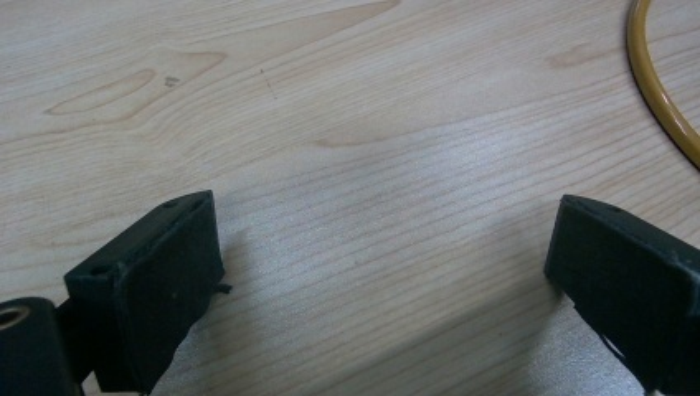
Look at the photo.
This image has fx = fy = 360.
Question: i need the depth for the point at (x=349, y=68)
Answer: 5.2 inches

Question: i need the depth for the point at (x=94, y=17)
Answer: 5.6 inches

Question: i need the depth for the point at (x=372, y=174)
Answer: 4.5 inches

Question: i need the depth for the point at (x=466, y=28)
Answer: 5.6 inches

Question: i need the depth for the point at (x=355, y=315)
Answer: 3.7 inches

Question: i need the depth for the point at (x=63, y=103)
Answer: 4.9 inches

